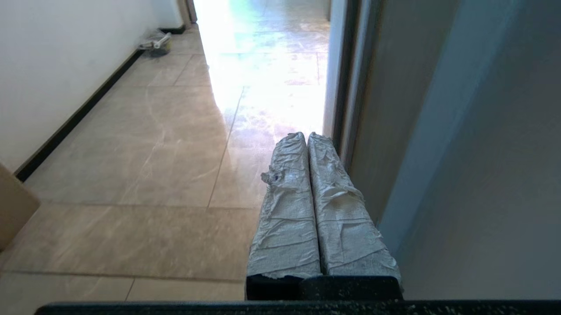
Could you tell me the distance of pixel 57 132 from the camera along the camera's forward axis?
126.7 centimetres

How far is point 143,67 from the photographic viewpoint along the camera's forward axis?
1789 mm

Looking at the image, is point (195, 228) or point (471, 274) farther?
point (195, 228)

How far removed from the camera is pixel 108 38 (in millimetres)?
1604

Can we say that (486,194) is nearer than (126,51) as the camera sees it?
Yes

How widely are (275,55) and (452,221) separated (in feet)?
5.370

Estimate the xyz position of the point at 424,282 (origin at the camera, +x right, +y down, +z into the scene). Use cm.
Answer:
(25.3, 21.9, 49.7)

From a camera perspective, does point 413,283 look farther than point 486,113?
Yes

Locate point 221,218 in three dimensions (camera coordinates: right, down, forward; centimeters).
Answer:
(-19.9, 20.1, 94.2)

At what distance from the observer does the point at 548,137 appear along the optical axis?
0.250 m

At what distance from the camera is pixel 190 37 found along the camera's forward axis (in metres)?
2.110

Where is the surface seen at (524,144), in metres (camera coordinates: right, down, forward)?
(0.240, -0.014, 0.275)

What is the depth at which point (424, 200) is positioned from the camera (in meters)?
0.492

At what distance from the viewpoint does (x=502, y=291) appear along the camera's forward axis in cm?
30.8

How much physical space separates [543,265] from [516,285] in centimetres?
4.5

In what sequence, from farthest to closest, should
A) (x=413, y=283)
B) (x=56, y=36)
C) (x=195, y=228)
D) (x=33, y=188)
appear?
1. (x=56, y=36)
2. (x=33, y=188)
3. (x=195, y=228)
4. (x=413, y=283)

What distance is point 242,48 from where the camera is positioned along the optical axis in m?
1.929

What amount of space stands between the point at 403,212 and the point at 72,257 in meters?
0.953

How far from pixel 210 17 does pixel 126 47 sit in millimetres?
903

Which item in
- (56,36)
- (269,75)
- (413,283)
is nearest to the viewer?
(413,283)

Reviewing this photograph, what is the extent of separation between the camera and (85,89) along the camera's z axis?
56.68 inches

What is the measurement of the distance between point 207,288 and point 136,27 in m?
1.816

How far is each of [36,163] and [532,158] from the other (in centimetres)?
154.5
